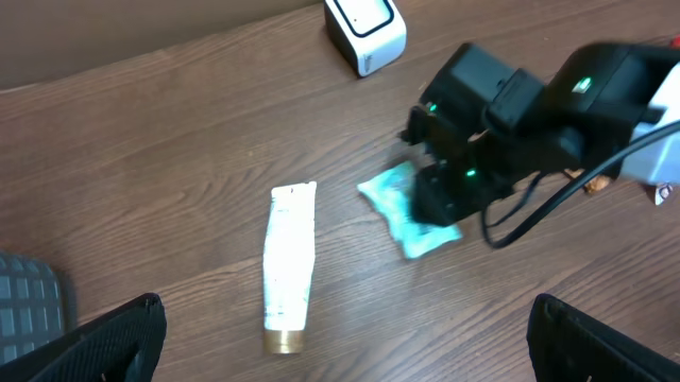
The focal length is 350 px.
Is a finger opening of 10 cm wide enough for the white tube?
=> Yes.
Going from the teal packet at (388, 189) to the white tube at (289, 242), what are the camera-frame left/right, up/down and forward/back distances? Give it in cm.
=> left by 13.4; down by 6.9; back by 5.0
